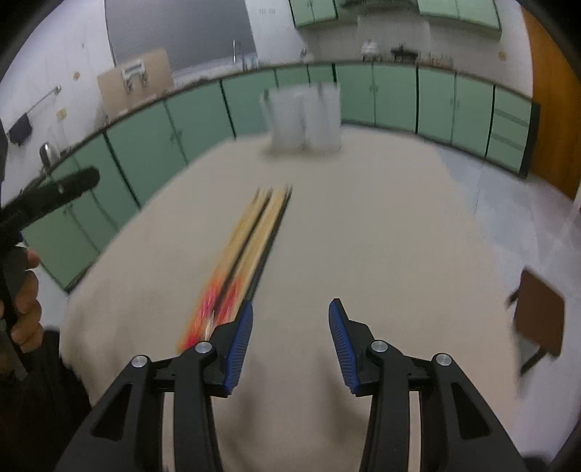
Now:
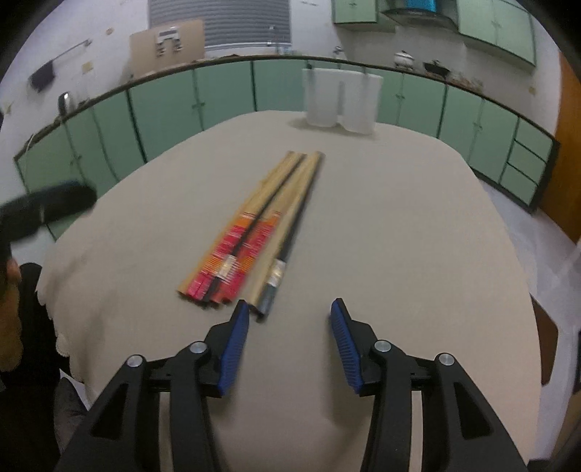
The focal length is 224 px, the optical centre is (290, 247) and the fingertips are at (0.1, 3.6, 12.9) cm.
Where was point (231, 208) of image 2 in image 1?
[213, 257]
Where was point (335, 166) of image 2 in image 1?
[305, 191]
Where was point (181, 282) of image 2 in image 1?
[182, 330]
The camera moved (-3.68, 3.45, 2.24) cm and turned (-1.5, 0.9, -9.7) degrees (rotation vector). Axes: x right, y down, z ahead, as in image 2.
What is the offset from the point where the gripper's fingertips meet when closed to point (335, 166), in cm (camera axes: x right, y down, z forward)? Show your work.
Match in image 1: (305, 191)
Lens distortion: too large to triangulate
Depth ≈ 26.8 cm
Right of the camera ≈ 5.7 cm
Down from the camera ≈ -10.3 cm
Offset = (right, down, depth) - fingertips = (5.7, -10.3, 26.8) - (0.1, 3.6, 12.9) = (5.6, -13.9, 13.9) cm
Would closing now pinch that exact spot? no
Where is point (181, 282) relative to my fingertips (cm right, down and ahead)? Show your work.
Match in image 1: (182, 330)
Lens distortion: too large to triangulate
Depth ≈ 14.7 cm
Right of the camera ≈ -7.9 cm
Down from the camera ≈ 2.5 cm
Offset = (right, down, depth) - fingertips = (-7.9, 2.5, 14.7) - (0.1, 3.6, 12.9) = (-8.0, -1.1, 1.8) cm
Would closing now pinch that exact spot? no
